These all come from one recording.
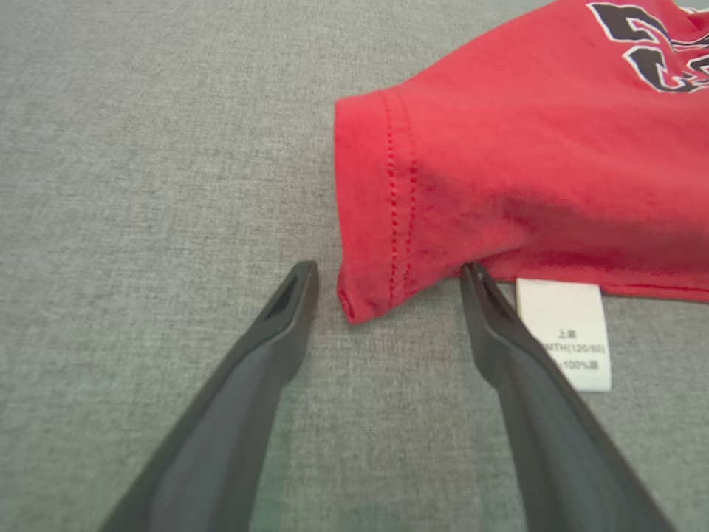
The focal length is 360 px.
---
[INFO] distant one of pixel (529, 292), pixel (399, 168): pixel (529, 292)
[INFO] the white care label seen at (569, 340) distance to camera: 4.0 inches
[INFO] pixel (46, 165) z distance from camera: 4.8 inches
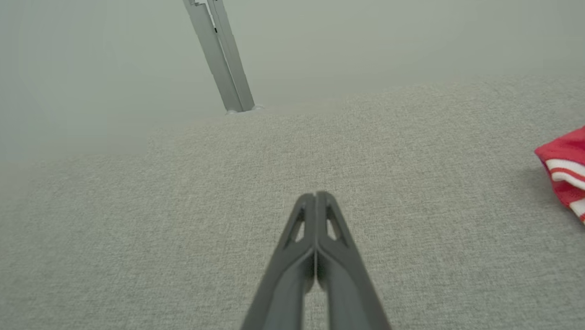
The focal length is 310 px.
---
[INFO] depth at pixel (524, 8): 22.6 inches
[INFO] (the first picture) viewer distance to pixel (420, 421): 3.6 inches
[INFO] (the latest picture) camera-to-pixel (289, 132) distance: 13.1 inches
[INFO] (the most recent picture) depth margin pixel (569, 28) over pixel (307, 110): 8.5 inches
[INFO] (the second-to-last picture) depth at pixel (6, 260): 4.1 inches
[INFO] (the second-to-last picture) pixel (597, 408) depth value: 3.8 inches
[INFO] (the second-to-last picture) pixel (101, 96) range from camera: 5.6 inches
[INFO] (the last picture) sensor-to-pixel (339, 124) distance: 12.8 inches
